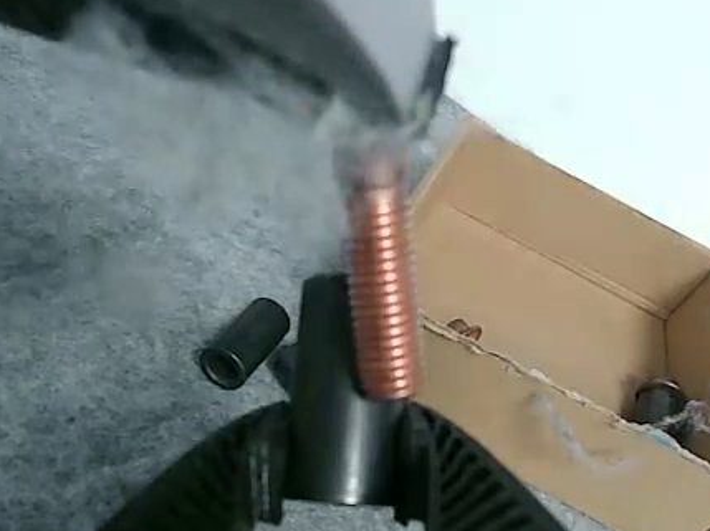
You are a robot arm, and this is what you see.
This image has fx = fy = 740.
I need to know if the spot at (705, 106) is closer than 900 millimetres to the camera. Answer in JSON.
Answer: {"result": true}
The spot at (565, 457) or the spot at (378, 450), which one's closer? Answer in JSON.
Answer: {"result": "spot at (378, 450)"}
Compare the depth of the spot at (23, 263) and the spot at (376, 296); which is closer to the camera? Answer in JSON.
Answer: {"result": "spot at (376, 296)"}
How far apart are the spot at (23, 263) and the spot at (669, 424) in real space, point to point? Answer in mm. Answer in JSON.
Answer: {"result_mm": 254}
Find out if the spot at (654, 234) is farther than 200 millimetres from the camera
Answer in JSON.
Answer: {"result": true}
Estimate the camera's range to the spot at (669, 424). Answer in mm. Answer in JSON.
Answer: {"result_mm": 298}
